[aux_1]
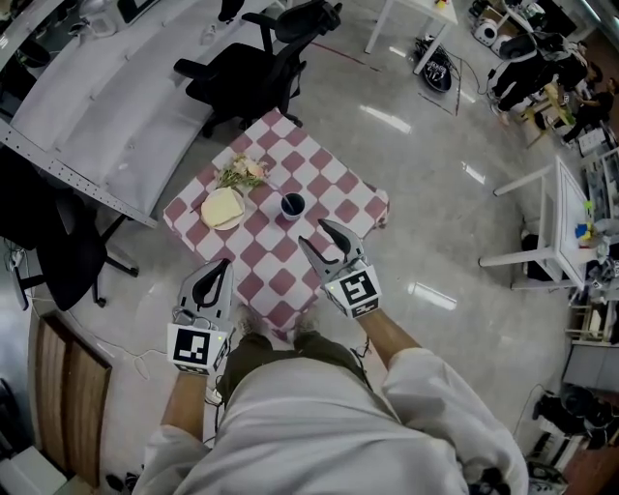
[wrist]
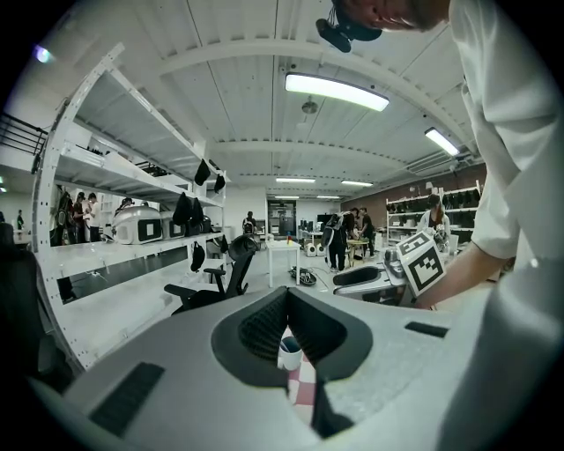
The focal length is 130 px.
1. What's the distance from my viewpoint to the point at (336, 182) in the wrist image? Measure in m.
4.66
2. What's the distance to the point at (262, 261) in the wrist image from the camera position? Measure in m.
3.80
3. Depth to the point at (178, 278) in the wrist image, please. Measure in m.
1.01
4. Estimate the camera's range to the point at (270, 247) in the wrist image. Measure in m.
2.23
